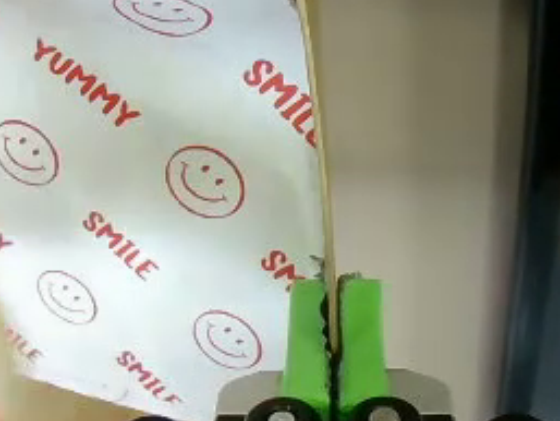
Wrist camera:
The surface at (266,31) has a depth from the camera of 12.8 cm.
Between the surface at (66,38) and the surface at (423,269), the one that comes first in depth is the surface at (66,38).
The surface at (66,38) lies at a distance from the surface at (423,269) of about 20.7 cm.
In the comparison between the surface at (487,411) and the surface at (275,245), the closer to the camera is the surface at (275,245).
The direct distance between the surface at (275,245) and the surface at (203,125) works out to 2.8 cm.
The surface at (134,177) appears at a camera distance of 14.9 cm.
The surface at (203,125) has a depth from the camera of 14.1 cm.
